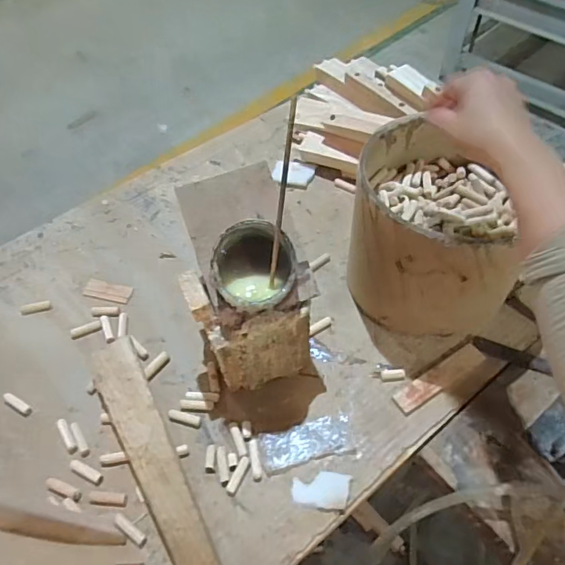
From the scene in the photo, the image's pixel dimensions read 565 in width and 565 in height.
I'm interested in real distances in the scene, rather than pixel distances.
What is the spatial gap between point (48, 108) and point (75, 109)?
5.33 inches

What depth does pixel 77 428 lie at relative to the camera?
1.815 ft

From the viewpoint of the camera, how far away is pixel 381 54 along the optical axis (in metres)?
2.630

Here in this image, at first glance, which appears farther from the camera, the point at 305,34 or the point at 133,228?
the point at 305,34

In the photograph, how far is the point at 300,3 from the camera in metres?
2.495

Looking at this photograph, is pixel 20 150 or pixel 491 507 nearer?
pixel 491 507

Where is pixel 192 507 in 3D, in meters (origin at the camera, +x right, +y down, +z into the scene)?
(-0.091, 0.227, 0.472)

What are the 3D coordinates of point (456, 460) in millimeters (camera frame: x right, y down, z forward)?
(192, 196, 516)

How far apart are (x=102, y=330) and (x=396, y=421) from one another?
397mm

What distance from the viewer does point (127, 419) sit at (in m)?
0.523

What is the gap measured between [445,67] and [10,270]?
238.1cm

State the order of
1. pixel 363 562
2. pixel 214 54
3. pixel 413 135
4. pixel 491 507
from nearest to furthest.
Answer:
pixel 491 507, pixel 413 135, pixel 363 562, pixel 214 54

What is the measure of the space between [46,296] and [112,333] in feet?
0.430

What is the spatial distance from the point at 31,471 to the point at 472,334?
556mm

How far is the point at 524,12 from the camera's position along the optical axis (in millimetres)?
2089

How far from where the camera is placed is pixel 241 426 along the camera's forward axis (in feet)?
1.791

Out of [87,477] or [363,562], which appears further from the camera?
[363,562]

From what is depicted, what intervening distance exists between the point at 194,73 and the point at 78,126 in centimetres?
71.2

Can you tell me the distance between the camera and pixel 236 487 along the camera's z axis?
1.676 feet

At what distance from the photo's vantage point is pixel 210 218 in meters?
0.505

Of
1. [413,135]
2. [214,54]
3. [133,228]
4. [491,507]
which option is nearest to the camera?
[491,507]

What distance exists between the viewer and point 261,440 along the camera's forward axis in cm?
53.3

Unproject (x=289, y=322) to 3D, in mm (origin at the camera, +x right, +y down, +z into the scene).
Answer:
(7, 42, 489)
